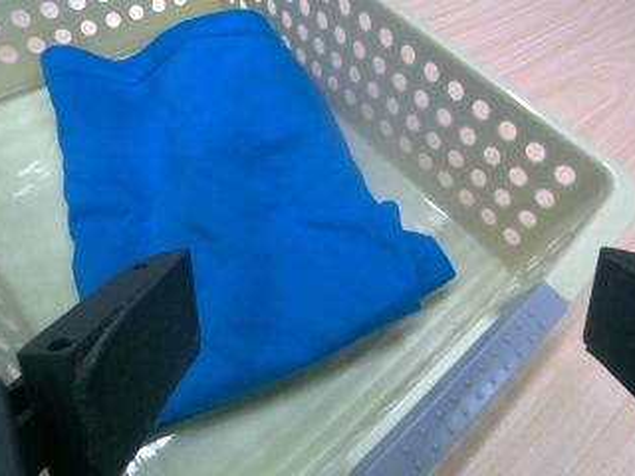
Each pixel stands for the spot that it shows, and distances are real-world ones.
If I drew a straight line from the spot at (10, 344) to the spot at (512, 52), how long would it be?
Roughly 35.5 centimetres.
In this picture, how far from the camera is the spot at (102, 246)?
Roughly 20.6 centimetres.
How far into the scene is the spot at (298, 238), counting from the camera?
Roughly 20.8 centimetres.
Roughly how far is the spot at (102, 246) from the spot at (399, 62) in the actual scene?
Roughly 16.6 centimetres.
How far back from the lens is the spot at (399, 62)?
Roughly 20.7 centimetres.
Who's closer to the camera, the spot at (520, 179) or the spot at (512, 52)?
The spot at (520, 179).
The spot at (520, 179) is how far from the spot at (298, 238)?
Roughly 10.5 centimetres.
